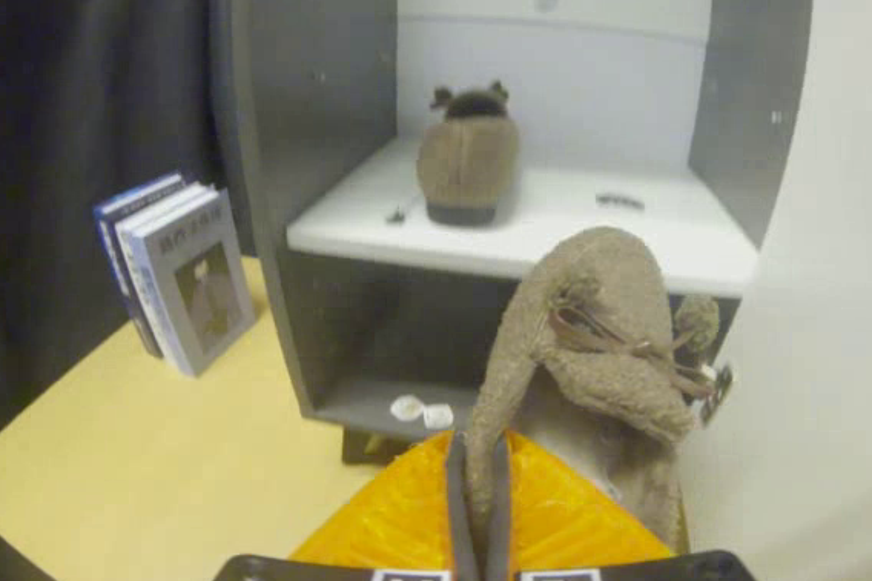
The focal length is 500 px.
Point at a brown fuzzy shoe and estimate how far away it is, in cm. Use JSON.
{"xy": [469, 149], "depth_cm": 31.0}
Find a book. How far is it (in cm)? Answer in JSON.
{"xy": [183, 242], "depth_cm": 53.0}
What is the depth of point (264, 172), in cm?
30.3
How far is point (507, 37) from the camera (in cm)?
46.7
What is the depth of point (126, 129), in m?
0.75
